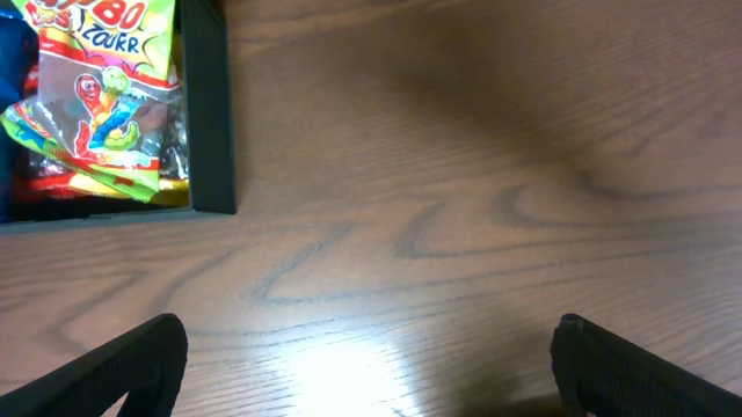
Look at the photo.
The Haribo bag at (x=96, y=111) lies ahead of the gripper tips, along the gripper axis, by 19.5 centimeters.
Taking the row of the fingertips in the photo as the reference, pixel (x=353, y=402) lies below it.
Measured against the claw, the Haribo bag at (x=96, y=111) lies left.
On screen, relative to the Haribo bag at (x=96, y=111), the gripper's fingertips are lower.
